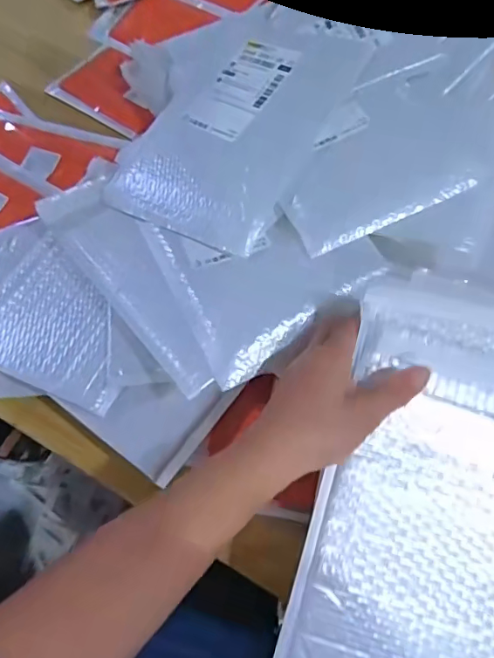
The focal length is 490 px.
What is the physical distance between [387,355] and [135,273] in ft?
0.77

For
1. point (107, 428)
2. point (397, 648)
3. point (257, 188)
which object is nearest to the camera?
point (397, 648)

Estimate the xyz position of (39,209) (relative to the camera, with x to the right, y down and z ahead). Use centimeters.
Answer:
(-20.1, -11.6, 47.6)

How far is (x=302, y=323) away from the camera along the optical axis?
39.5 centimetres

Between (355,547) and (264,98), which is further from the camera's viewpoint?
(264,98)

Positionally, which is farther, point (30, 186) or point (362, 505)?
point (30, 186)

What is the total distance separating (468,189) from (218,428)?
0.30 metres

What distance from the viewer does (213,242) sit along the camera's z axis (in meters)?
0.44

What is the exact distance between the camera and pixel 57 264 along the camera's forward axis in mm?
483

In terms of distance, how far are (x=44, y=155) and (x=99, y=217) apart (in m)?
0.15

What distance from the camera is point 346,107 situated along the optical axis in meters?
0.47

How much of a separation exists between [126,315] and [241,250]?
11.7 centimetres

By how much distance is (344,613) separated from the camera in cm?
33.1

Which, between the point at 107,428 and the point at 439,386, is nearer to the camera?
the point at 439,386

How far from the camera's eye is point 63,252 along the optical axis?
1.589 feet

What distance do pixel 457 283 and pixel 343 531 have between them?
0.23m

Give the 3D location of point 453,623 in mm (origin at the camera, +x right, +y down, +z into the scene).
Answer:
(141, 201, 335)

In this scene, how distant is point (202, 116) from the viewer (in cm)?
49.7

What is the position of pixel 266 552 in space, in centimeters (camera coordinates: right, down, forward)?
(1.6, 18.8, 41.1)

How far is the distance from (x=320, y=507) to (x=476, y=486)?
116mm

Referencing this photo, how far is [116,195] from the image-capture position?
48.6 centimetres

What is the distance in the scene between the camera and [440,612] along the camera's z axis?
336mm

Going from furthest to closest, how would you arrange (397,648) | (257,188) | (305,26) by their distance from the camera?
1. (305,26)
2. (257,188)
3. (397,648)
